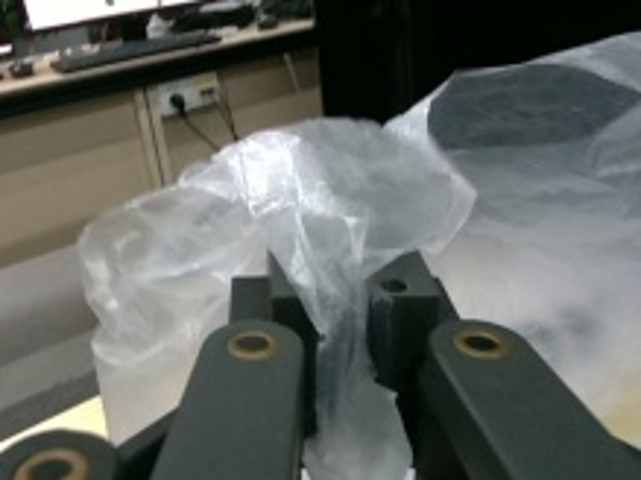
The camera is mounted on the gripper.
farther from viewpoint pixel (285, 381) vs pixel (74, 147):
pixel (74, 147)
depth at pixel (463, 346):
7.4 cm
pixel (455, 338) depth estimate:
7.6 cm
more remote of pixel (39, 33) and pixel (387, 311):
pixel (39, 33)
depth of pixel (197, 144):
170.9 cm
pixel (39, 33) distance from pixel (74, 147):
40.9 cm
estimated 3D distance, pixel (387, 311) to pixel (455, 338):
1.0 cm
